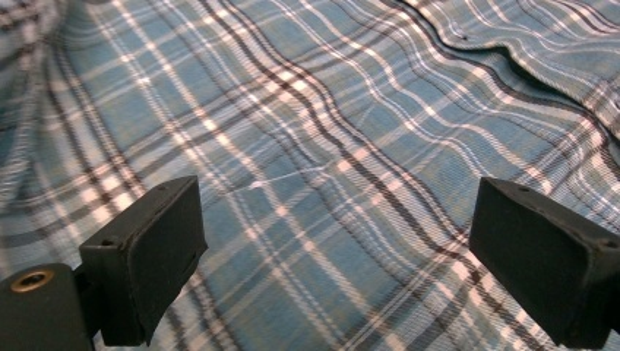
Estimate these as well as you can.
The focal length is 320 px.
- whats closer to the camera point (432, 62) or point (98, 227)
- point (98, 227)
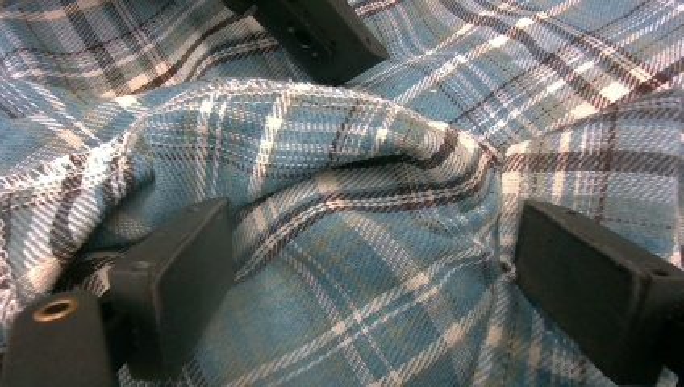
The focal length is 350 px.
- whats closer to the camera point (325, 112) or point (442, 107)
- point (325, 112)
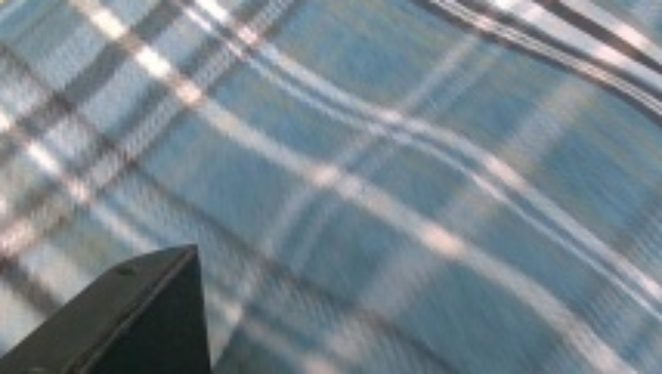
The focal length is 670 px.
- whats closer to the camera point (477, 17) or point (542, 187)
- point (542, 187)
